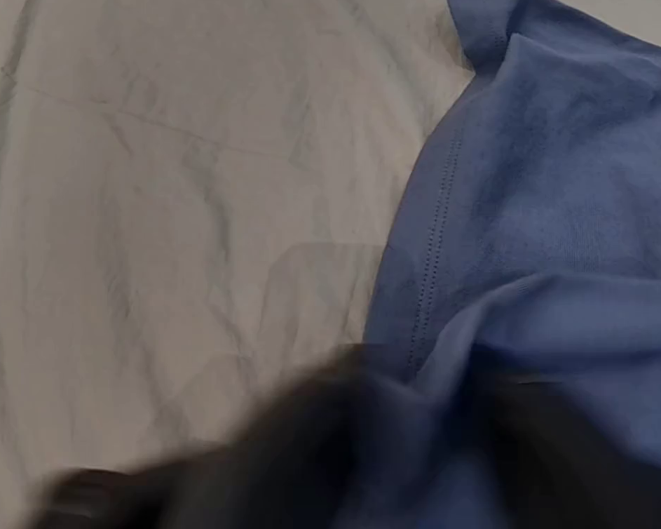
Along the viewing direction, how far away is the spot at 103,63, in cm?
Depth: 20.2 centimeters.
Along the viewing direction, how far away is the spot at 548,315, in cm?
Depth: 13.3 centimeters.
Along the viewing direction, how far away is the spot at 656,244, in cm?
Depth: 13.3 centimeters.
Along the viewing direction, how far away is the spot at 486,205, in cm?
Depth: 14.9 centimeters.
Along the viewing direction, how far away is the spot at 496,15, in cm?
Depth: 16.7 centimeters.
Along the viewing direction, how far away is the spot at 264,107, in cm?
Depth: 17.4 centimeters.
